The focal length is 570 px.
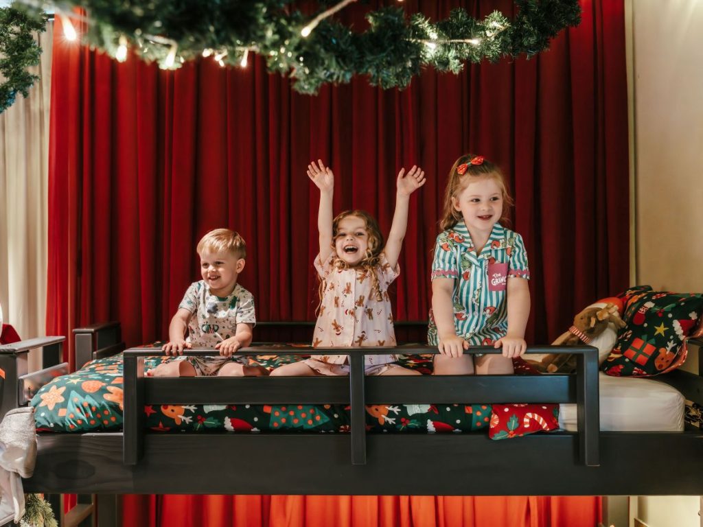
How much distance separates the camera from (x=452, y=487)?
1.80 m

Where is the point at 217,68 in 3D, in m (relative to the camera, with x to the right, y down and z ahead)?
(-0.70, -1.02, 2.97)

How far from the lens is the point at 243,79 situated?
2.96 meters

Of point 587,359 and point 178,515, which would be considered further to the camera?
point 178,515

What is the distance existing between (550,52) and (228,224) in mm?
1857

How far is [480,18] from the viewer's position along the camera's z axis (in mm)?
2881

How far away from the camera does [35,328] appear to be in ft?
10.2

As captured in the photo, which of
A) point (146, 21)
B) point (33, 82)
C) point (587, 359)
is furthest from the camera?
point (33, 82)

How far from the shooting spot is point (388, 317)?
2.24 metres

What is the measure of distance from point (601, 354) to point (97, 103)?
273 cm

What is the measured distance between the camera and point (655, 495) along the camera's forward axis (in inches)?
69.4

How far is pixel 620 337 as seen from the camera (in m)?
2.20

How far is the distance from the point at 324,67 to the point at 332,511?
2.32 metres

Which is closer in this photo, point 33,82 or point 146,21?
point 146,21

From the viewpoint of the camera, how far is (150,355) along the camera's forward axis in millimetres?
1776

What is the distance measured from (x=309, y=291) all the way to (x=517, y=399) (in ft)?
4.65

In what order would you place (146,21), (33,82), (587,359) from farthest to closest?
(33,82) → (587,359) → (146,21)

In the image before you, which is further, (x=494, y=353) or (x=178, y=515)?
(x=178, y=515)

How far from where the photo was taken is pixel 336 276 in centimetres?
223

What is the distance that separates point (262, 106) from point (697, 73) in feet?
6.46

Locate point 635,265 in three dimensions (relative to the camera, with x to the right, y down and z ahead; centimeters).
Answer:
(143, 1, 286)

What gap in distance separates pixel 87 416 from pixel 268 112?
1.75 meters

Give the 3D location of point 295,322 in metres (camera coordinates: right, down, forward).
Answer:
(-0.29, 0.30, 2.89)
